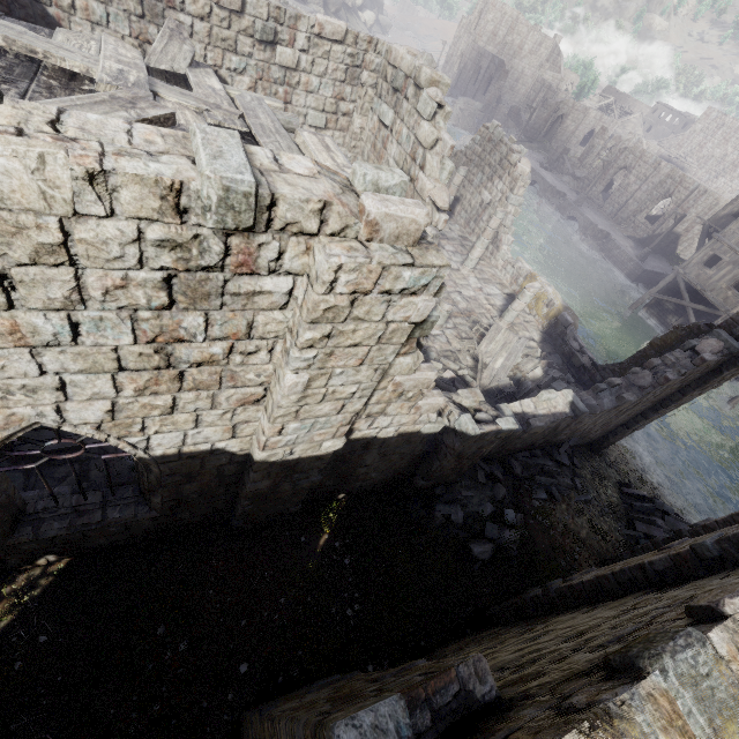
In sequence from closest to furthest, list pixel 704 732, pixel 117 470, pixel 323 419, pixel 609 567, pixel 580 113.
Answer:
pixel 704 732
pixel 323 419
pixel 609 567
pixel 117 470
pixel 580 113

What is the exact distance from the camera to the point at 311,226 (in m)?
2.99

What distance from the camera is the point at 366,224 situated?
312 centimetres

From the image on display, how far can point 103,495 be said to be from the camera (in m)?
6.06

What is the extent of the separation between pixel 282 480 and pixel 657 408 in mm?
13547

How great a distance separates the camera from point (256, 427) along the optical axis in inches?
205

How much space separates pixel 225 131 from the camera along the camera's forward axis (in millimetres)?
2889

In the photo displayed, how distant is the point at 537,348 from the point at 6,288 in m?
16.9

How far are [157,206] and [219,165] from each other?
0.50 meters

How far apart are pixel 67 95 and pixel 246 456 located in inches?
215

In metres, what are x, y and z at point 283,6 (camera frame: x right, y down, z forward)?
(-2.13, -8.98, 9.13)

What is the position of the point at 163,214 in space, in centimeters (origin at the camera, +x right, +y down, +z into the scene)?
(-141, -106, 253)

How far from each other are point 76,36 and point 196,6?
3.18 m

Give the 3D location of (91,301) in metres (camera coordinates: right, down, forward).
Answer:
(-2.16, -0.52, 2.87)

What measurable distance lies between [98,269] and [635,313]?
38043 millimetres

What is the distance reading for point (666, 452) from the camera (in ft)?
64.6

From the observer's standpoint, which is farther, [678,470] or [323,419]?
[678,470]

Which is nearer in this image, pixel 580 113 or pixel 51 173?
pixel 51 173

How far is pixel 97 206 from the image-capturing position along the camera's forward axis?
2361 mm

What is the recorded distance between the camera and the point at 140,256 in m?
2.71

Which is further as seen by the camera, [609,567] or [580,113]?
[580,113]

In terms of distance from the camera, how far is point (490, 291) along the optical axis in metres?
18.0

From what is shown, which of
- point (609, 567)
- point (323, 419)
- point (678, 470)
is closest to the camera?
point (323, 419)
